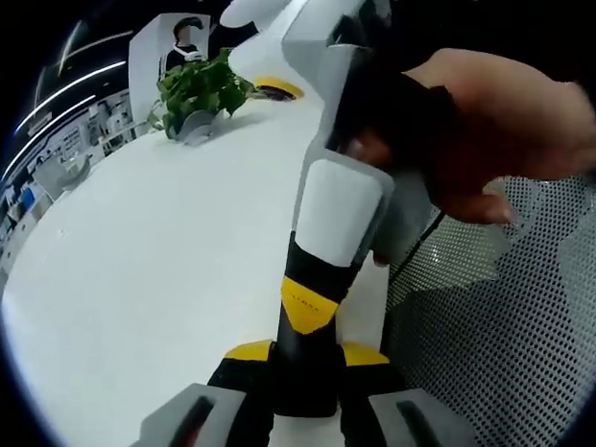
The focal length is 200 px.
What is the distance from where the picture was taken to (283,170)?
0.318 metres

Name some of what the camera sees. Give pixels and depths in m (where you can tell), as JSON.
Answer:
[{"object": "mesh chair", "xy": [509, 331]}, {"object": "plant", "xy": [197, 91], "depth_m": 0.450}]

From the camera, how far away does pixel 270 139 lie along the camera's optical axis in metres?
0.453

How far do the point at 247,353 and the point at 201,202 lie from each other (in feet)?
0.706

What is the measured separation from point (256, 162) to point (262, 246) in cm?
20.5

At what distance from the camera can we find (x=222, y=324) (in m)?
0.129

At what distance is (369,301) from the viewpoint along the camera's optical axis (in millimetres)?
144

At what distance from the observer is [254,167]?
0.328 m

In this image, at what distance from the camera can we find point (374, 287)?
0.155m

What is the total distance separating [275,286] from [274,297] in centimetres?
1.1

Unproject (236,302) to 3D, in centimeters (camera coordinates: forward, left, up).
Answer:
(14.4, 4.8, -6.0)

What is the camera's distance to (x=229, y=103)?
21.02 inches

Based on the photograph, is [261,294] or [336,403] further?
[261,294]

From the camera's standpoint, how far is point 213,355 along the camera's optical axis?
0.358 feet

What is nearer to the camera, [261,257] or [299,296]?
[299,296]

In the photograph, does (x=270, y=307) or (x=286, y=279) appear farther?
(x=270, y=307)

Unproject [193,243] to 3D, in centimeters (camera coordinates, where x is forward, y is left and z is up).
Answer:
(19.2, 11.0, -1.9)

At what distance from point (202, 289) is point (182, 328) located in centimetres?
3.9
